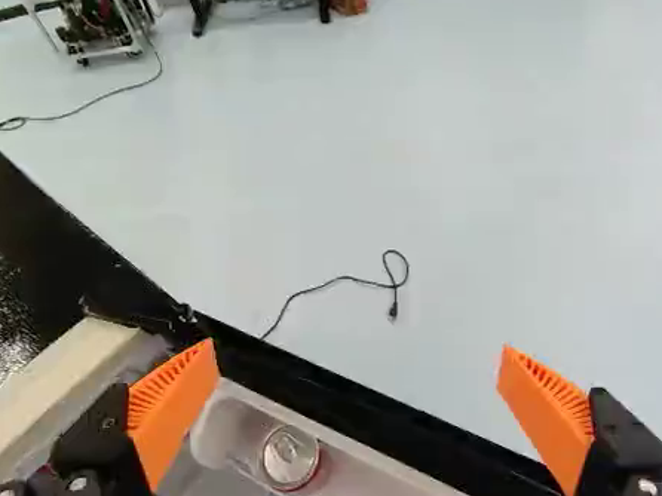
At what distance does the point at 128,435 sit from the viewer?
11.7cm

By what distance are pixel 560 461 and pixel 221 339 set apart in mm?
260

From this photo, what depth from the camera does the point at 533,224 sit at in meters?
1.345

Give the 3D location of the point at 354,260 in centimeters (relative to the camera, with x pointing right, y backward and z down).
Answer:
(8.8, -132.6, 5.3)

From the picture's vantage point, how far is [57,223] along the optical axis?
41.2 centimetres

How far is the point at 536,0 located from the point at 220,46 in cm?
230.7

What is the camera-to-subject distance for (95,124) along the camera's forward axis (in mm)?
2045

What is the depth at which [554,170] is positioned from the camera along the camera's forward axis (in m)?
1.514

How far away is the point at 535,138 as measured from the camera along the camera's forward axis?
64.84 inches

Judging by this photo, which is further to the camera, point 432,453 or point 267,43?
point 267,43

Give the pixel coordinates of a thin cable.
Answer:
(348,276)

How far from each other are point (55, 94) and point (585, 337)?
2976 mm

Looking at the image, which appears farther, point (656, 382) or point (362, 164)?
point (362, 164)

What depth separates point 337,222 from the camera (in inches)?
57.13

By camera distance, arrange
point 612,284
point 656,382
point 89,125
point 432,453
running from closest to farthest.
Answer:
point 432,453
point 656,382
point 612,284
point 89,125

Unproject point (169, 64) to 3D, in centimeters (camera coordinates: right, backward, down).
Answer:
(-100.0, -240.2, -113.8)

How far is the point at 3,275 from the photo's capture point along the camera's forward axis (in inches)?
14.75

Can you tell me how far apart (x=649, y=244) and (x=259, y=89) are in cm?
202.7
